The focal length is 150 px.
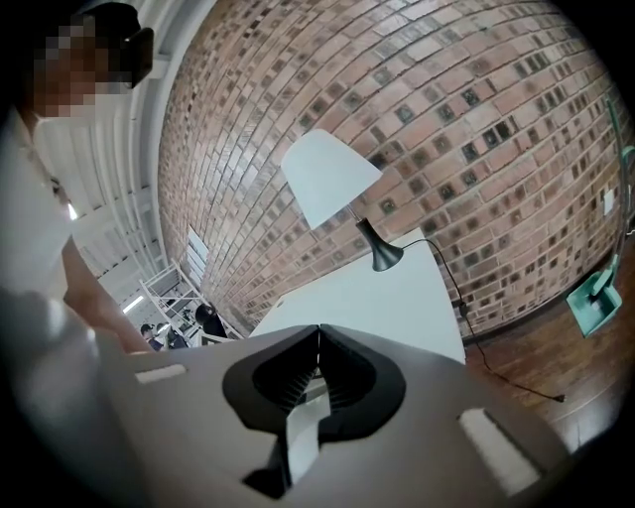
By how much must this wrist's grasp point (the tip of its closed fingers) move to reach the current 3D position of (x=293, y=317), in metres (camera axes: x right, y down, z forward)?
(-0.089, 0.189, 0.406)

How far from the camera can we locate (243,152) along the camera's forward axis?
1.685 feet

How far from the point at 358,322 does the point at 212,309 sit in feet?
5.261

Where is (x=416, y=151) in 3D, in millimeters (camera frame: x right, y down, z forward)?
(259, -269, 315)

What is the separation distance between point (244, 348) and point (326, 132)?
38.2cm

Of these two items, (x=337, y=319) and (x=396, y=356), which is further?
(x=337, y=319)

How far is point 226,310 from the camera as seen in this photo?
165.8cm

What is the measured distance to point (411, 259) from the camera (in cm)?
32.2

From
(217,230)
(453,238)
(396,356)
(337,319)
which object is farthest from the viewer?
(217,230)

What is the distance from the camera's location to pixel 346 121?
1.124 feet

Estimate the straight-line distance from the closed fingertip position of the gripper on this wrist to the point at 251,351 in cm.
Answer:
5.1

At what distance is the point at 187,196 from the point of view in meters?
0.844

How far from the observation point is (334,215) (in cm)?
51.2

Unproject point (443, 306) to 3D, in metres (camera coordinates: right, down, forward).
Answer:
(0.181, 0.080, 0.176)

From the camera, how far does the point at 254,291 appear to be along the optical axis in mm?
1032

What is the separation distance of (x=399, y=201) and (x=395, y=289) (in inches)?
10.54

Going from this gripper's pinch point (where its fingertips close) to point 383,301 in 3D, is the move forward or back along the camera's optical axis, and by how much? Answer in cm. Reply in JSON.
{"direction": "forward", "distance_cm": 17.5}

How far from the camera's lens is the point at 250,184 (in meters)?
0.579

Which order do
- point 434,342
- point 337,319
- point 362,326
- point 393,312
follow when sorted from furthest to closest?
1. point 337,319
2. point 362,326
3. point 393,312
4. point 434,342

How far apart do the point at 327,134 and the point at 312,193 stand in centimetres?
13.9

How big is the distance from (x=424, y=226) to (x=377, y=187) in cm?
18.9

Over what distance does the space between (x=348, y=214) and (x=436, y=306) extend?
374mm

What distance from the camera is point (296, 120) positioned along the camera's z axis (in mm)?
387

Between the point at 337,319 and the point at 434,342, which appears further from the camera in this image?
the point at 337,319

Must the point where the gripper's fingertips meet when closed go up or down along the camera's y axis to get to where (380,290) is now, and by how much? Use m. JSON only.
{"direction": "down", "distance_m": 0.034}

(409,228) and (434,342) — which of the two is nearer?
(434,342)

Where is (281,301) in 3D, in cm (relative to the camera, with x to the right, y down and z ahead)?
(-21.4, 27.8, 80.0)
